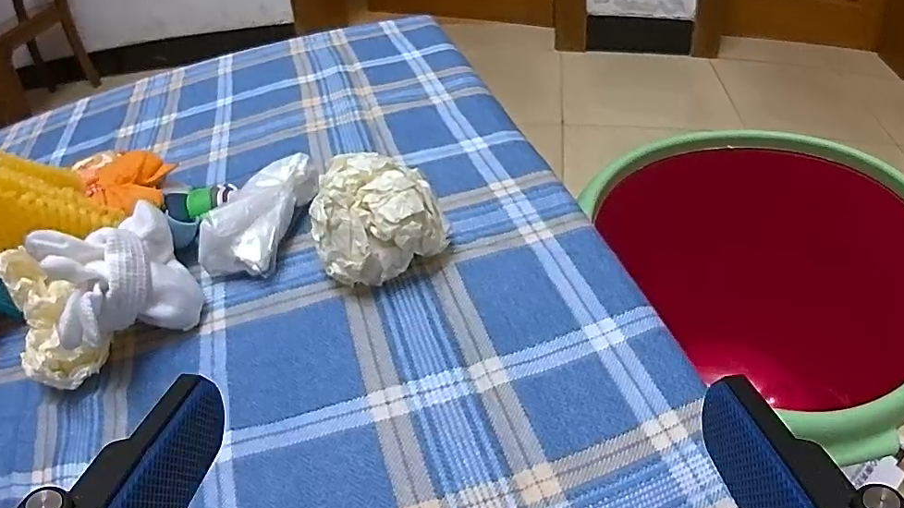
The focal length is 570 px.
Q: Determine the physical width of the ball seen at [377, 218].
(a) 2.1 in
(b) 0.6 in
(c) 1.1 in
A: a
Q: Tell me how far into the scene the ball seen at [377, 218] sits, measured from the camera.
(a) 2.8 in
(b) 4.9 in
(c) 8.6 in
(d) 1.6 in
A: c
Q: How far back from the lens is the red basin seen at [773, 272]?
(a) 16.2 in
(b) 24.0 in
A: a
